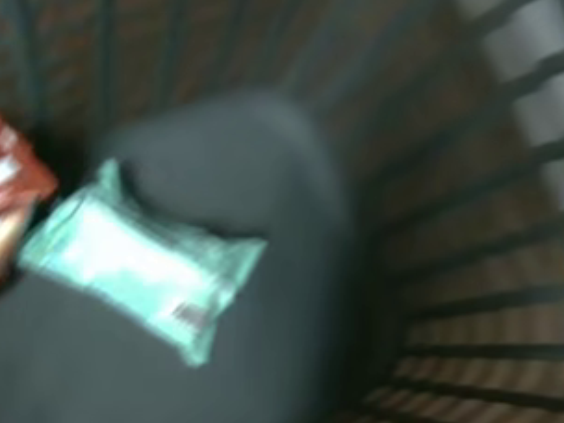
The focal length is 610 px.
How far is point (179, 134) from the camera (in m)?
0.411
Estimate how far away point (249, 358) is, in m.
0.398
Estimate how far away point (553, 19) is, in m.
0.245
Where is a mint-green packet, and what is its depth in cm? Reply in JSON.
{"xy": [149, 262], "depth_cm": 35.5}
